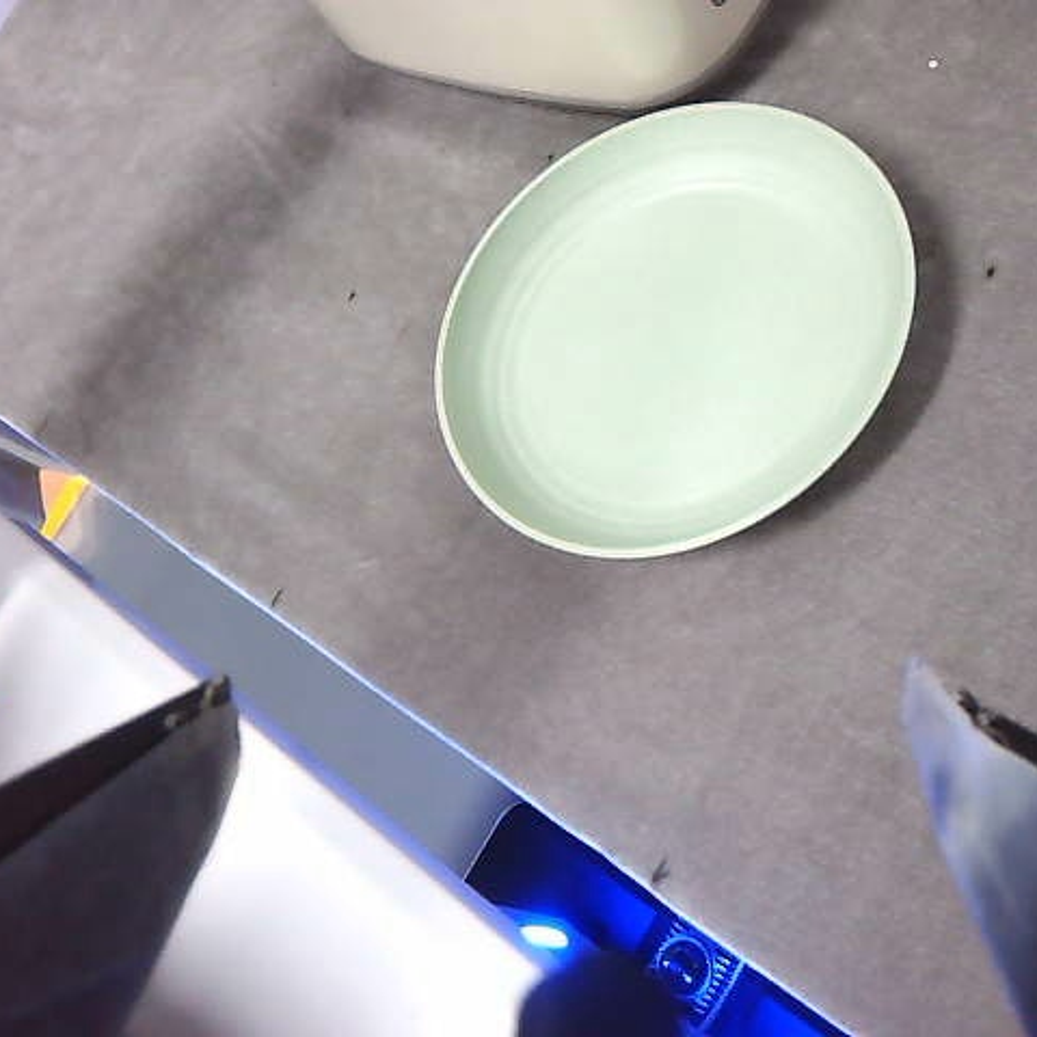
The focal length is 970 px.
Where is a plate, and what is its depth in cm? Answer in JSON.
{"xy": [675, 325], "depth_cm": 40.1}
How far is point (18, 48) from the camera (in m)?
0.72
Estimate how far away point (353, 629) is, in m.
0.42
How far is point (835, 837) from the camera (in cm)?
31.6
